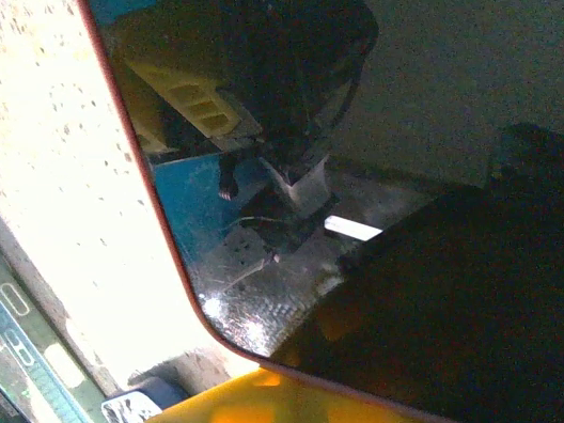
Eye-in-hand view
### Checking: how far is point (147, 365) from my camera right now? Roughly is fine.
Its depth is about 0.15 m.

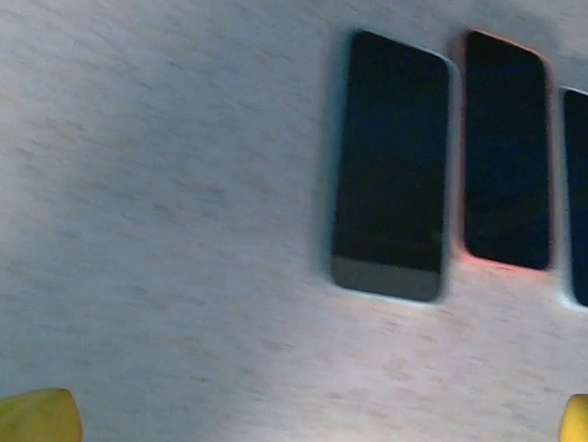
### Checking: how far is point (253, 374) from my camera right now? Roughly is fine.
Its depth is about 0.22 m.

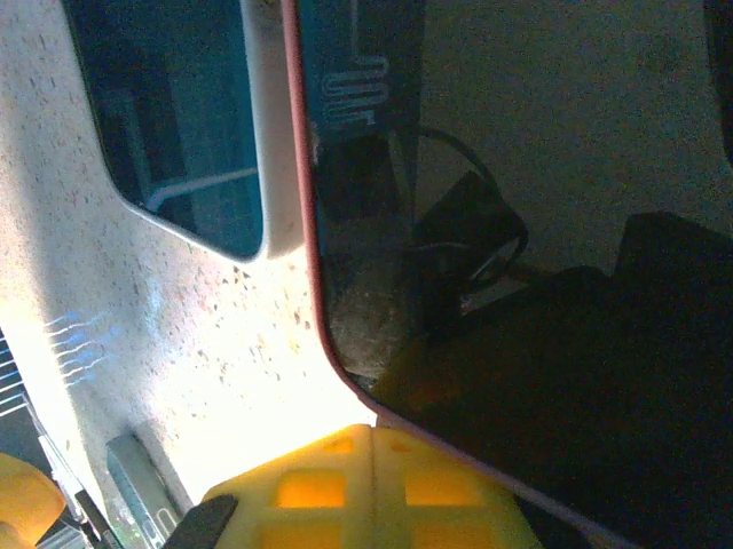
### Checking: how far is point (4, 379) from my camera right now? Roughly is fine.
Its depth is about 0.61 m.

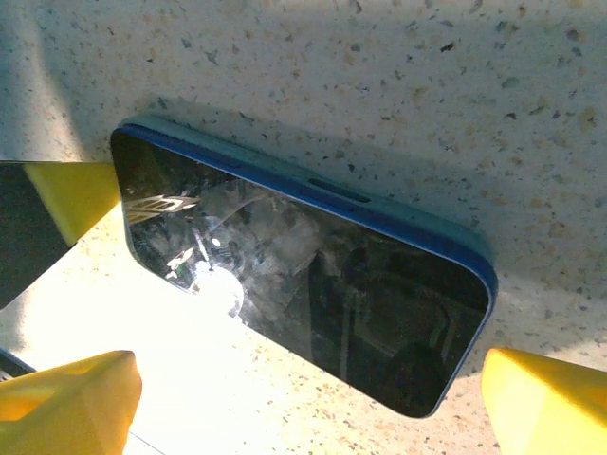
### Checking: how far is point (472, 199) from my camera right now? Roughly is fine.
Its depth is about 0.11 m.

